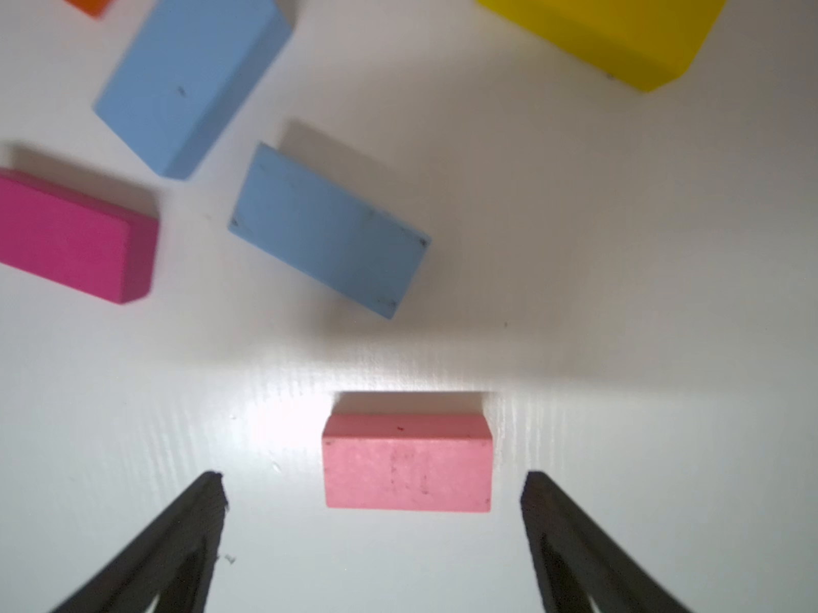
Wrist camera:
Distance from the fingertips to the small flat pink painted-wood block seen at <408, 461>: three centimetres.
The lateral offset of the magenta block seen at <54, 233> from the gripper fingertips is ten centimetres to the left.
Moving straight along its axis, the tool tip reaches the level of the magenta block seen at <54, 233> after five centimetres.
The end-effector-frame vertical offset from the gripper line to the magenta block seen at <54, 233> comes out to six centimetres up.
